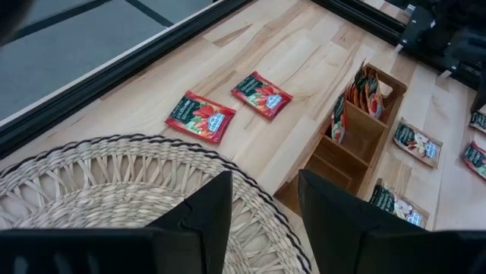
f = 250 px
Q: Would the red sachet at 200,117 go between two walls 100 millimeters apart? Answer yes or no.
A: yes
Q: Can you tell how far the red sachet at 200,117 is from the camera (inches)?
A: From where the picture was taken, the red sachet at 200,117 is about 13 inches away.
